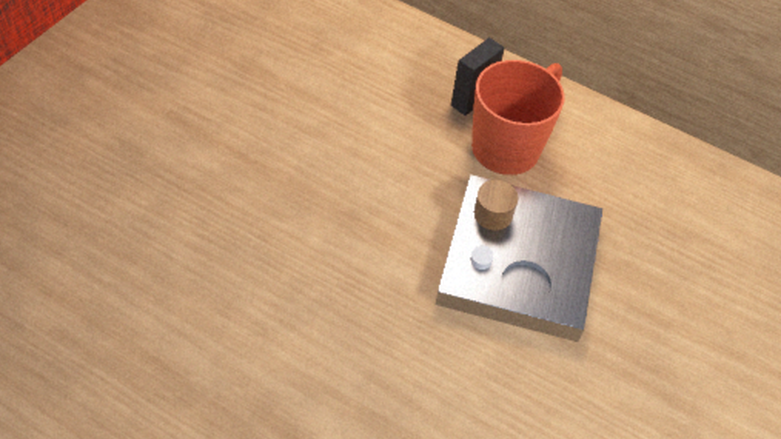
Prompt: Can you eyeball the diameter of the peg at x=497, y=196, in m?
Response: 0.039

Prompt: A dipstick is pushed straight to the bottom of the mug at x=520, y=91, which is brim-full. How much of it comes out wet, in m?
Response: 0.080

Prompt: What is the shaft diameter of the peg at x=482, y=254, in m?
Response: 0.021

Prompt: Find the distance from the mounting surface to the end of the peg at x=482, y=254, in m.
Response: 0.009

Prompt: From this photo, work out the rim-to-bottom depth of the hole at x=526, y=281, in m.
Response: 0.007

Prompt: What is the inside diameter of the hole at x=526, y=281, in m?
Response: 0.047

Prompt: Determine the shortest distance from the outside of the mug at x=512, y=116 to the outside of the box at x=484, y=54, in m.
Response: 0.016

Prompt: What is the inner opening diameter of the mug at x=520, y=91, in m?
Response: 0.083

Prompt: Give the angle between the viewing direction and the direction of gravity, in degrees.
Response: 36

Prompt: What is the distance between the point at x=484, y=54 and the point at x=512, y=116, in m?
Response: 0.075

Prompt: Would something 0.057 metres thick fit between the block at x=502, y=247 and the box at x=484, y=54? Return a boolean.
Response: true

